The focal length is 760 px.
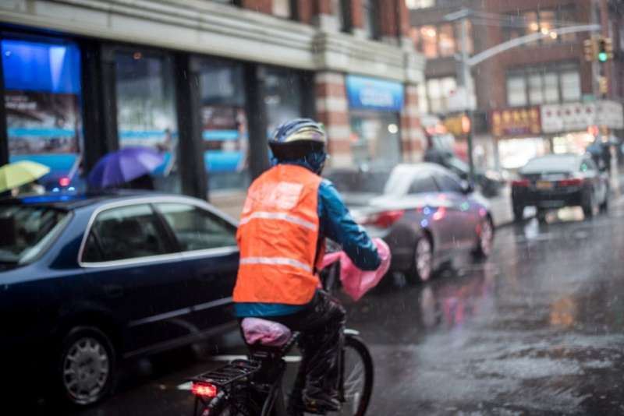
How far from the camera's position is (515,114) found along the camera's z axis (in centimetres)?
5266

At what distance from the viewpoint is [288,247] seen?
3594 millimetres

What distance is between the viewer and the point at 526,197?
1916cm

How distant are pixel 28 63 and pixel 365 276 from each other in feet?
35.3

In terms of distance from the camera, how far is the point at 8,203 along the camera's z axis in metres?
6.34

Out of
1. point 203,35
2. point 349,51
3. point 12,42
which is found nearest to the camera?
point 12,42

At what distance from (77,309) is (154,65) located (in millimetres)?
10997

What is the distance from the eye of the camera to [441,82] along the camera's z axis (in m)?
53.3

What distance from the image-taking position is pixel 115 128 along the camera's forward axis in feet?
47.1

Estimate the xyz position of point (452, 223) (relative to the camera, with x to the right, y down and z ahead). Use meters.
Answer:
(2.13, 0.23, 11.53)

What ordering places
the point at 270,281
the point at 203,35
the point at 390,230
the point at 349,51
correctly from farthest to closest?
the point at 349,51 > the point at 203,35 > the point at 390,230 > the point at 270,281

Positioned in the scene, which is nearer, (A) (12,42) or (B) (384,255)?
(B) (384,255)

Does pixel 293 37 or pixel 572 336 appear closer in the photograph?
pixel 572 336

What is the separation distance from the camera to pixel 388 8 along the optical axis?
943 inches

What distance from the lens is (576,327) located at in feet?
23.4

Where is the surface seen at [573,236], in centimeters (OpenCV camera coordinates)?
(511, 56, 1492)

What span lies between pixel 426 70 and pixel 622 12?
1951cm

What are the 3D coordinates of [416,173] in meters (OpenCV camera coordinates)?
(1.50, -0.50, 11.03)

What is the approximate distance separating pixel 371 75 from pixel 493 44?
34.8 metres

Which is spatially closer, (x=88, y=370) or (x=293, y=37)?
(x=88, y=370)

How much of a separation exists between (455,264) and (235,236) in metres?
6.12

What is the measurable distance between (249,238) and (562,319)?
15.8 ft

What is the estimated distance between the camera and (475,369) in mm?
5988
